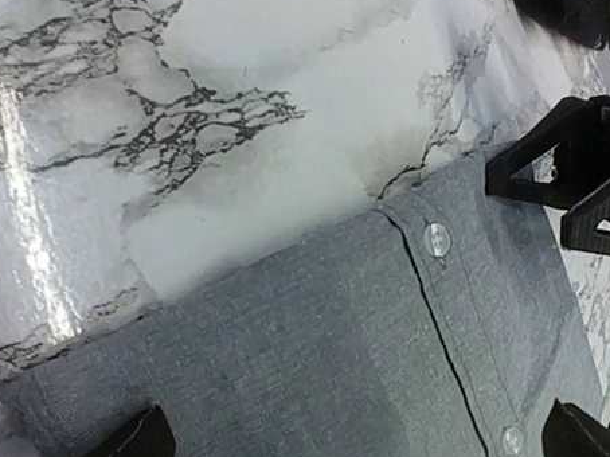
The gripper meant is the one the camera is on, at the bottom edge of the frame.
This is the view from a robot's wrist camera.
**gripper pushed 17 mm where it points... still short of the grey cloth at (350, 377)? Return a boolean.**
True

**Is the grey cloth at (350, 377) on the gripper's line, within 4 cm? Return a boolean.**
True

